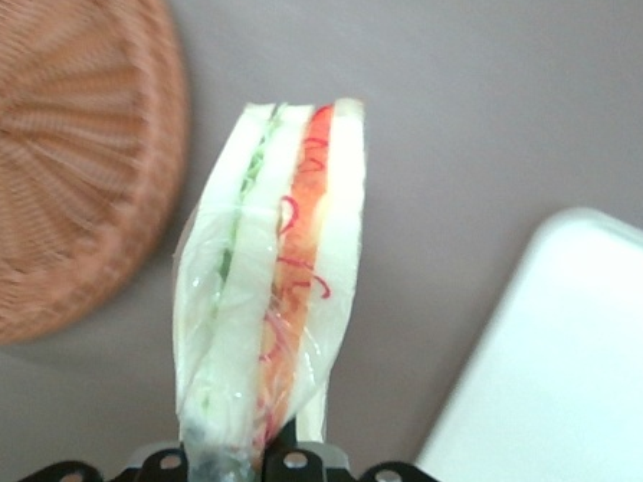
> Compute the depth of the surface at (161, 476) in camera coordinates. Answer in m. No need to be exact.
0.11 metres
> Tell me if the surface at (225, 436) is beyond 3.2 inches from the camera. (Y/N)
Y
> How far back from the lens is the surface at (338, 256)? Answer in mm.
155 millimetres
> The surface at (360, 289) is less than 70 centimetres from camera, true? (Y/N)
Y
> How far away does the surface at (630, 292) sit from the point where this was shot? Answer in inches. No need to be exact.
16 inches
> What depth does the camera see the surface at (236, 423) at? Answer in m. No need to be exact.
0.13 metres
